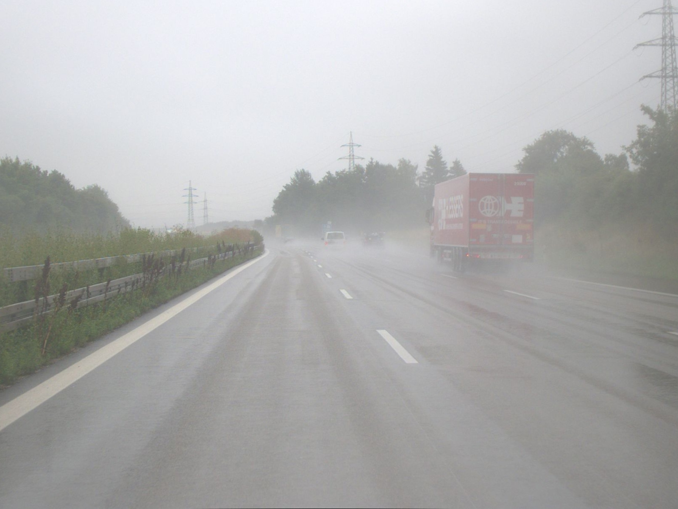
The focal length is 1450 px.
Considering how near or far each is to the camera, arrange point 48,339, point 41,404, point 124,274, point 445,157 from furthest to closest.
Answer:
point 445,157, point 124,274, point 48,339, point 41,404

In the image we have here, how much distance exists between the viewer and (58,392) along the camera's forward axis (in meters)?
14.1

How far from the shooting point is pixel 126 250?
103 feet

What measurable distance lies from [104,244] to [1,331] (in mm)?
12778

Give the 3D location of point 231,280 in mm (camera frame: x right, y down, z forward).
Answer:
(-3510, 830, 47321)

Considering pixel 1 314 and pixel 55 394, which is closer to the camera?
pixel 55 394

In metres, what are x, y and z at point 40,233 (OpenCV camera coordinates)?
(-4.46, -0.32, 21.67)

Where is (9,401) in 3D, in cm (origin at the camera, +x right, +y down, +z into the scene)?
(-300, 133, 1320)

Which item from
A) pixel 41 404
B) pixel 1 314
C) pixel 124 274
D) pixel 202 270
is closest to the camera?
pixel 41 404

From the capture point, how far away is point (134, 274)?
95.3 feet

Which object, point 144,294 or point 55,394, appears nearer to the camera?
point 55,394

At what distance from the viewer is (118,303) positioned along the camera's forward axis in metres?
25.2

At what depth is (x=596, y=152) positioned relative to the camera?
183ft

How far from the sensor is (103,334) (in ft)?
68.8

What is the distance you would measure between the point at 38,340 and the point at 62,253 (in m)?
5.80

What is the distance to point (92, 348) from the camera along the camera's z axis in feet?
64.2

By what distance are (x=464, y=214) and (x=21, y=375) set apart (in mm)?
42366

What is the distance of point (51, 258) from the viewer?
70.2 feet

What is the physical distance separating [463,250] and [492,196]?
2.39 meters

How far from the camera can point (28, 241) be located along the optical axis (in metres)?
19.8

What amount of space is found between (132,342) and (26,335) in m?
3.16

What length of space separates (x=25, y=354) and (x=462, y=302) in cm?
4175

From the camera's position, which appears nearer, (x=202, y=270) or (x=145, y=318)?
(x=145, y=318)
